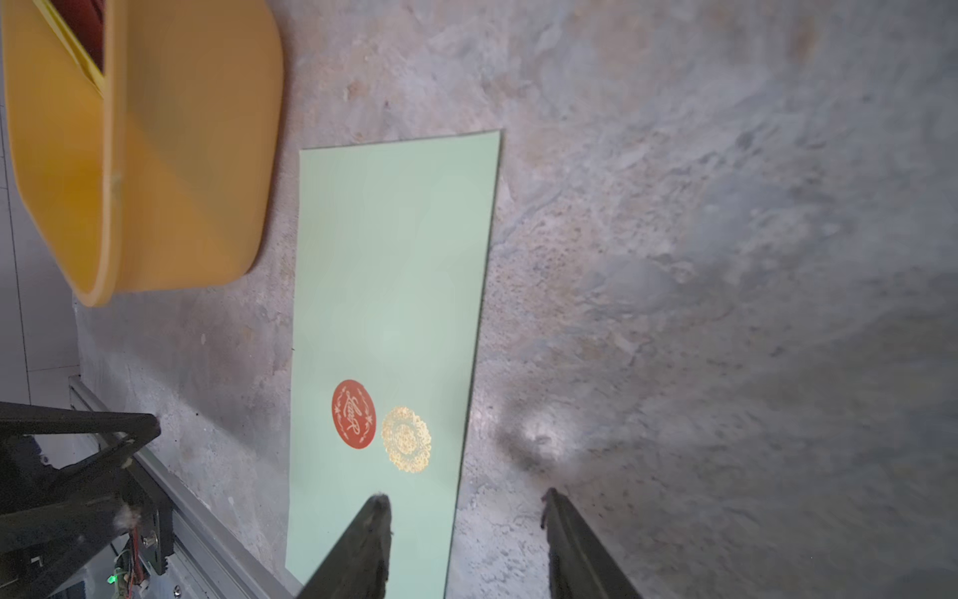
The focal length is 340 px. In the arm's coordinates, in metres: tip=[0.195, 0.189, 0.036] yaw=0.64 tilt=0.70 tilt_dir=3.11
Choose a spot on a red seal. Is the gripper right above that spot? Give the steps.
Red seal: at (354, 410)
Going straight down, the gripper lands at: (508, 468)
Offset right in the picture ≈ -0.080 m
Offset up in the picture ≈ 0.005 m
Picture right, in the arm's axes = (cos(yaw), sin(yaw)) = (cos(0.64), sin(0.64)) = (0.802, 0.597)
Picture up, in the arm's axes = (-sin(yaw), cos(yaw)) = (-0.597, 0.802)
Move = offset right × picture right + offset up × picture up = -0.080 × (0.802, 0.597) + 0.005 × (-0.597, 0.802) = (-0.067, -0.044) m
New position = tip + move = (0.195, 0.189) + (-0.067, -0.044) = (0.128, 0.145) m
Length of the move = √((-0.067)² + (-0.044)²) = 0.080 m
Lined up (within 0.02 m)? 0.080 ≥ 0.02, so no
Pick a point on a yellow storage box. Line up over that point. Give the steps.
Yellow storage box: at (144, 165)
Going straight down, the gripper lands at: (508, 468)
Offset right in the picture ≈ -0.129 m
Offset up in the picture ≈ 0.103 m
Picture right, in the arm's axes = (cos(yaw), sin(yaw)) = (cos(0.64), sin(0.64)) = (0.802, 0.597)
Picture up, in the arm's axes = (-sin(yaw), cos(yaw)) = (-0.597, 0.802)
Move = offset right × picture right + offset up × picture up = -0.129 × (0.802, 0.597) + 0.103 × (-0.597, 0.802) = (-0.165, 0.006) m
New position = tip + move = (0.195, 0.189) + (-0.165, 0.006) = (0.030, 0.195) m
Length of the move = √((-0.165)² + 0.006²) = 0.165 m
Lined up already (within 0.02 m)? 0.165 ≥ 0.02, so no
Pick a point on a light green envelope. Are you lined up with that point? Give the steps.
Light green envelope: at (394, 202)
Going straight down, the gripper lands at: (508, 468)
Offset right in the picture ≈ -0.051 m
Offset up in the picture ≈ 0.091 m
Picture right, in the arm's axes = (cos(yaw), sin(yaw)) = (cos(0.64), sin(0.64)) = (0.802, 0.597)
Picture up, in the arm's axes = (-sin(yaw), cos(yaw)) = (-0.597, 0.802)
Move = offset right × picture right + offset up × picture up = -0.051 × (0.802, 0.597) + 0.091 × (-0.597, 0.802) = (-0.095, 0.043) m
New position = tip + move = (0.195, 0.189) + (-0.095, 0.043) = (0.100, 0.232) m
Length of the move = √((-0.095)² + 0.043²) = 0.104 m
Lined up (within 0.02 m)? 0.104 ≥ 0.02, so no
